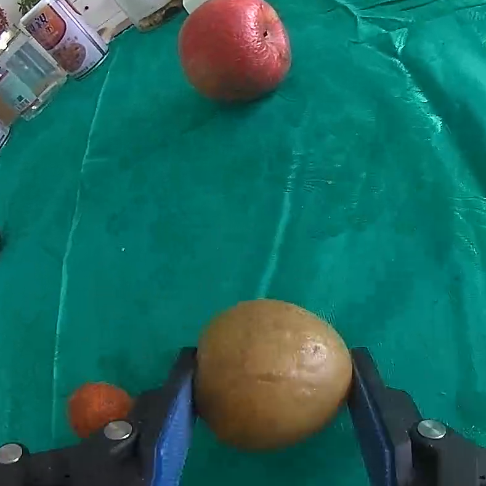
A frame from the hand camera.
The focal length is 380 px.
relative to the small red-orange fruit @ 98,406, is the large red-orange fruit @ 234,45 left or right in the picture? right
Which horizontal direction in the frame leads the yellow-brown fruit @ 273,372 to the small red-orange fruit @ 98,406? left
Vertically in the image, from the large red-orange fruit @ 234,45 to the yellow-brown fruit @ 273,372: up or down? down
